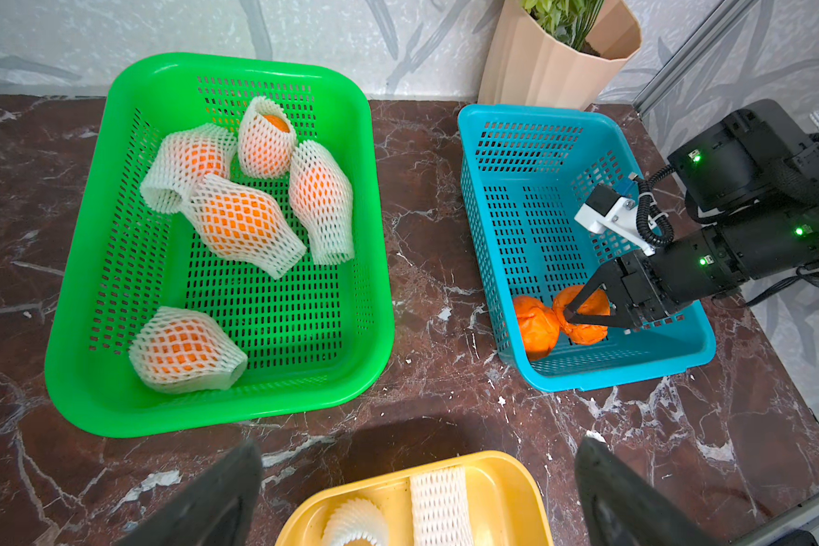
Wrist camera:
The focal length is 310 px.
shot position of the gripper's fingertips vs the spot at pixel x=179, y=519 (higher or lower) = Higher
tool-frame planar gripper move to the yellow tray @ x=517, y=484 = 103 mm to the right and 231 mm down
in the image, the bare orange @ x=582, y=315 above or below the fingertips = Above
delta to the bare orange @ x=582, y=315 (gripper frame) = 193 mm to the right, 111 mm down and 243 mm forward
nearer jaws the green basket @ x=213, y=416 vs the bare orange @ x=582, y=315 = The green basket
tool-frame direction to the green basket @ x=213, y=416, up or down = Down
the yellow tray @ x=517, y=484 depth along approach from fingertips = 134 mm
